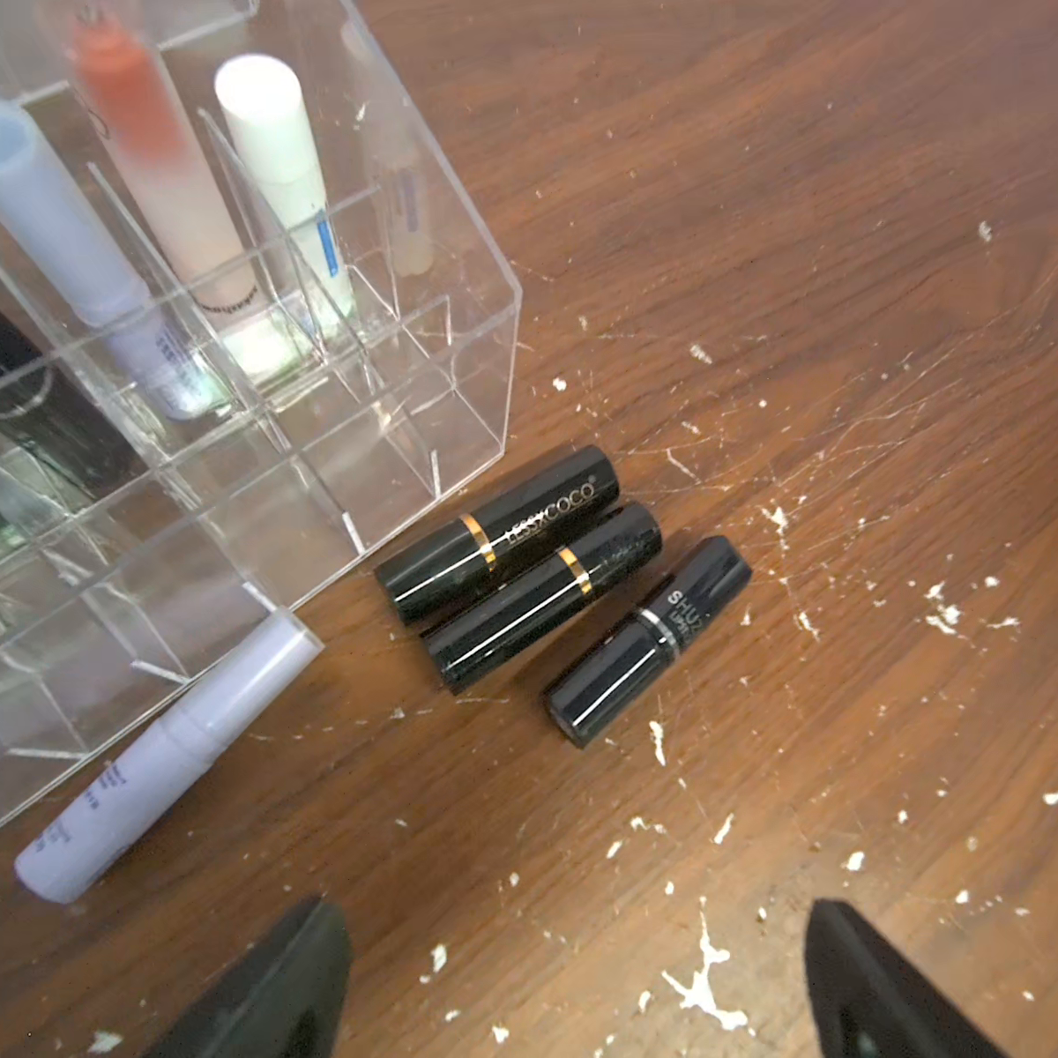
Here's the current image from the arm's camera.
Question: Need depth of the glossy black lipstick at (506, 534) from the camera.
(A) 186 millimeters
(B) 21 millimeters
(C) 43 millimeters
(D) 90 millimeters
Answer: A

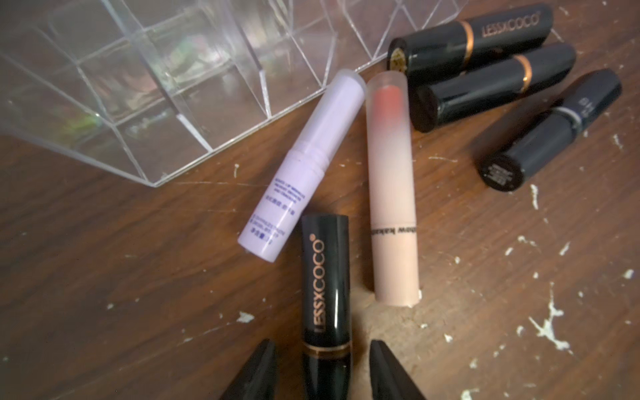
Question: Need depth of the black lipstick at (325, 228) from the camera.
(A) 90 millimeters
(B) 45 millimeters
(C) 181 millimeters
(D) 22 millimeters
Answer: A

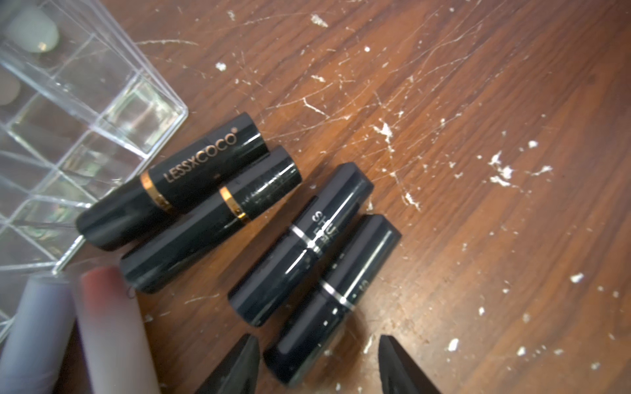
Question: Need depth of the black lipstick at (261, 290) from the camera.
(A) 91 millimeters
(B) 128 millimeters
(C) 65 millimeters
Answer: A

